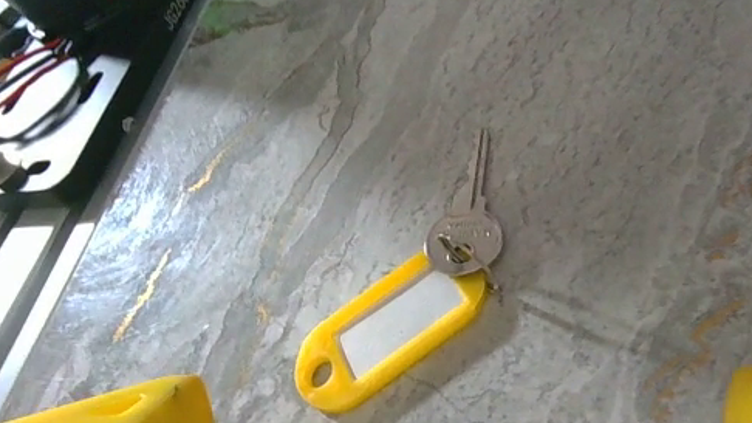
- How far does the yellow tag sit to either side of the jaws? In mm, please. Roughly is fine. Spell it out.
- Sixteen millimetres to the left
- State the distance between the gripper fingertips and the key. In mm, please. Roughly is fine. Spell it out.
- Fifty-four millimetres
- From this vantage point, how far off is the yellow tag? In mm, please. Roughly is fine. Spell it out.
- One hundred thirty-three millimetres
